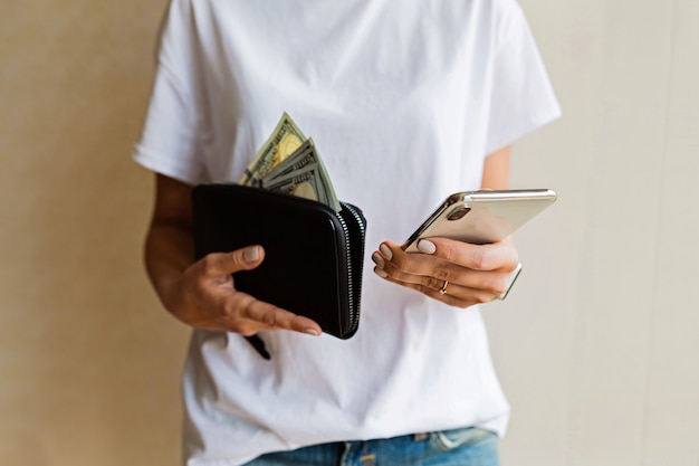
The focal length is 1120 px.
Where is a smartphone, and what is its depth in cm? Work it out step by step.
Pixel: (481, 216)
Edge pixels: (401, 246), (555, 197)
Size in the image = √((555 - 401)² + (246 - 197)²) = 162 px
True size ≈ 12.9 cm
Distance from the camera = focal length × true size / size in the image = 1120 × 12.9 / 162 = 89.2 cm
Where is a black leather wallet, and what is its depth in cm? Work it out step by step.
Pixel: (290, 250)
Edge pixels: (192, 190), (360, 295)
Size in the image = √((360 - 192)² + (295 - 190)²) = 198 px
True size ≈ 16.9 cm
Distance from the camera = focal length × true size / size in the image = 1120 × 16.9 / 198 = 95.6 cm
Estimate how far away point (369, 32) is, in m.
1.047
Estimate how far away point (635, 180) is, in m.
1.094
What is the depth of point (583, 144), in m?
1.140
